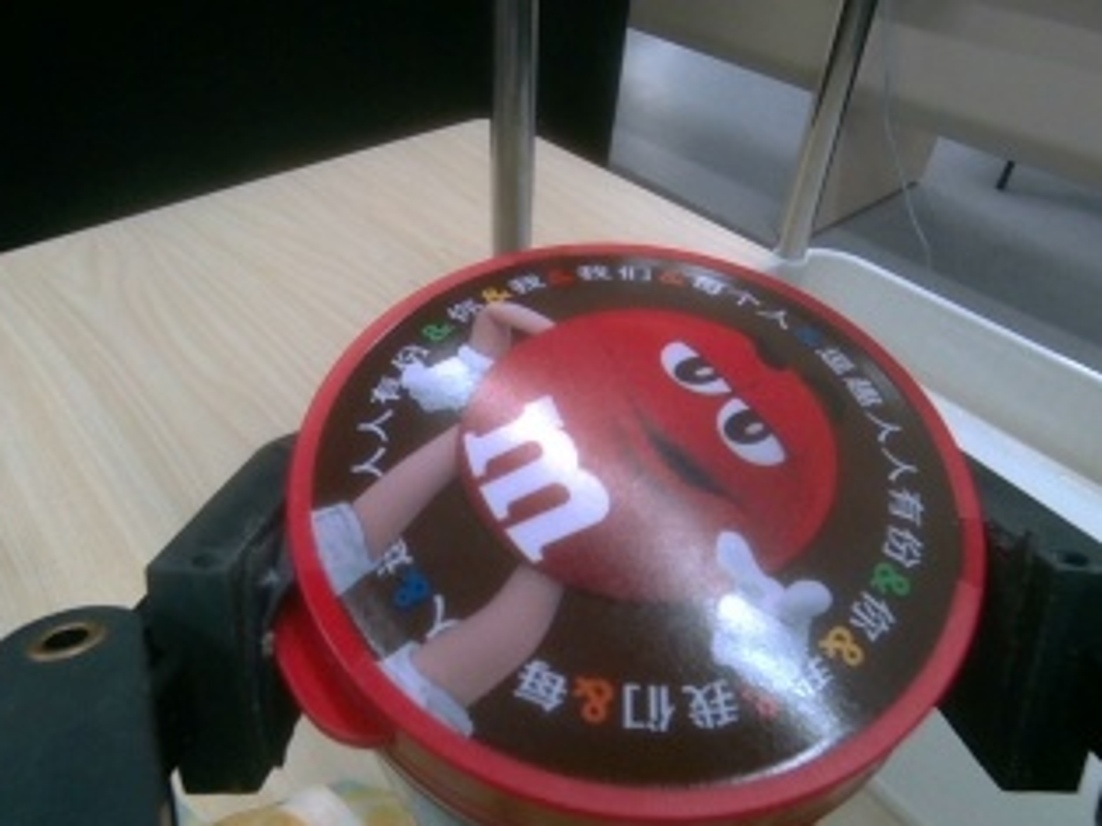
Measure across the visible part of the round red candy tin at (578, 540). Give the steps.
True span ≈ 6.7 cm
Edge pixels: (292, 540), (981, 540)
Apparent span = 981 - 292 = 689 px
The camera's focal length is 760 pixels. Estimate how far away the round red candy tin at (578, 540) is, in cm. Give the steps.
Depth = focal length × true span / apparent span = 760 × 6.7 / 689 = 7.4 cm
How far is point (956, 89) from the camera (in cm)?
142.4
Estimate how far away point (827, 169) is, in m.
0.32
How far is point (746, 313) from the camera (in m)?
0.09
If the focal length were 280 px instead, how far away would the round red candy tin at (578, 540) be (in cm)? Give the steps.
Depth = focal length × true span / apparent span = 280 × 6.7 / 689 = 2.7 cm
